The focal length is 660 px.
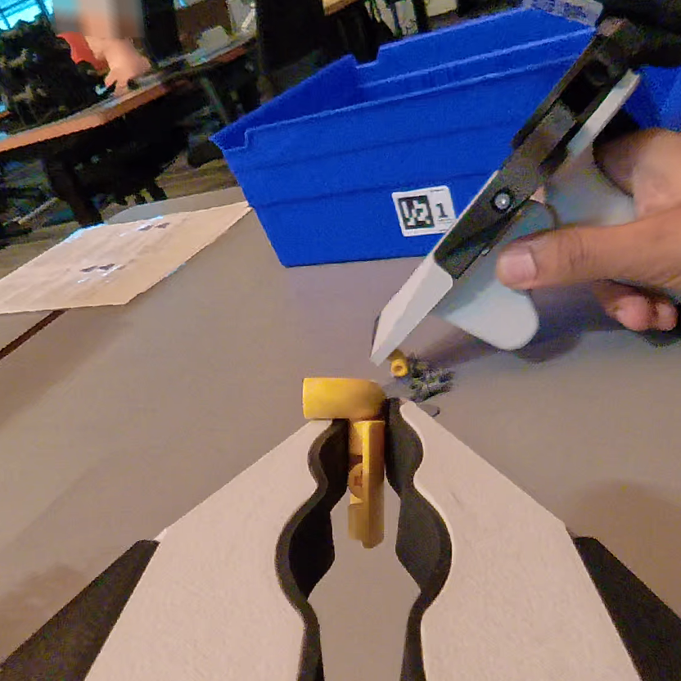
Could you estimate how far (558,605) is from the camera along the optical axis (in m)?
0.078

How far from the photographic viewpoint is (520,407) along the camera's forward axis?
0.293 m

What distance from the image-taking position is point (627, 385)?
284 millimetres

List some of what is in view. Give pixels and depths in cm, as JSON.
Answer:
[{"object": "grey table", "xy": [644, 542], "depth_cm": 20.6}, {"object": "paper sheet", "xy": [100, 261], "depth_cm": 72.8}, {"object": "blue bin", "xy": [389, 142], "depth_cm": 43.7}]

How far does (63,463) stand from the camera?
378mm

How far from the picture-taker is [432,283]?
0.291 m

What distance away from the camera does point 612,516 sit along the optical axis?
0.220 meters

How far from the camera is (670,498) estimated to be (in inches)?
8.66
